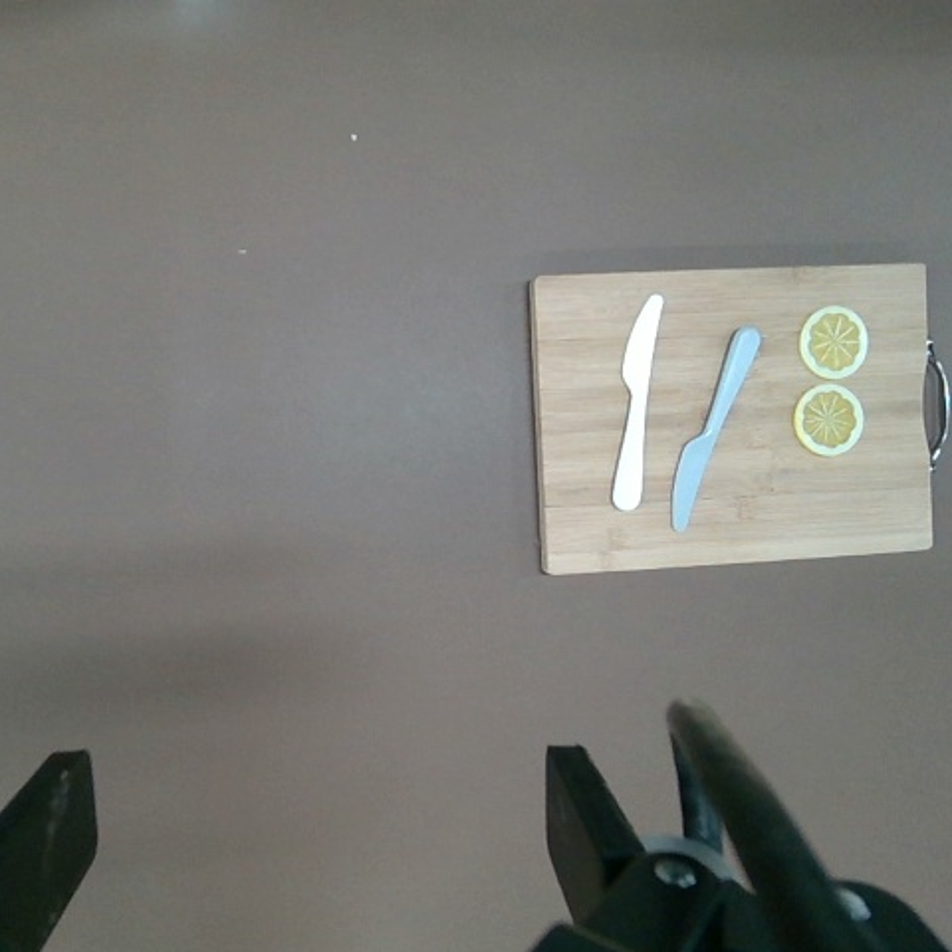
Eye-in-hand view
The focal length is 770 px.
Across, is the board located at 732,417 bigger than 36cm? No
